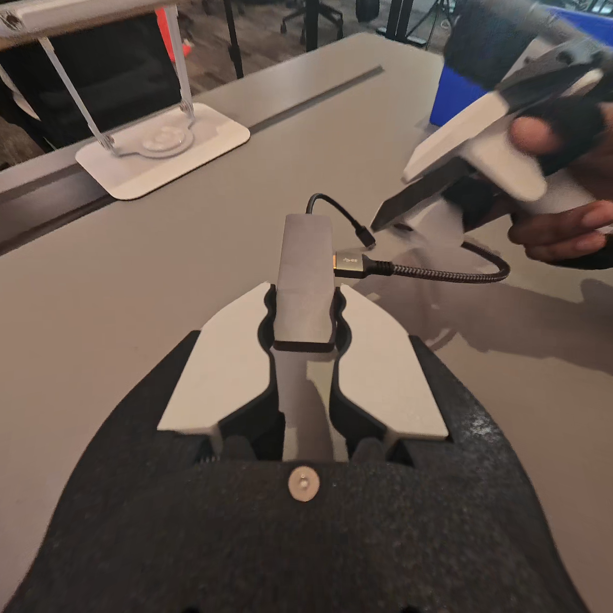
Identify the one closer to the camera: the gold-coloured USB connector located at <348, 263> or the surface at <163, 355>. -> gold-coloured USB connector located at <348, 263>
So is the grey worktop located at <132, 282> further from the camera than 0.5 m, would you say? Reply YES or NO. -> NO
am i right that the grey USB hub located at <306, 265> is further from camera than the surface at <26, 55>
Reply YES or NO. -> NO
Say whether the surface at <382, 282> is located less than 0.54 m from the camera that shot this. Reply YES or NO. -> YES
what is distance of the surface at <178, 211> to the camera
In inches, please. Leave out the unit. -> 12.8
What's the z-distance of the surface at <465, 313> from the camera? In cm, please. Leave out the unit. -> 25.1
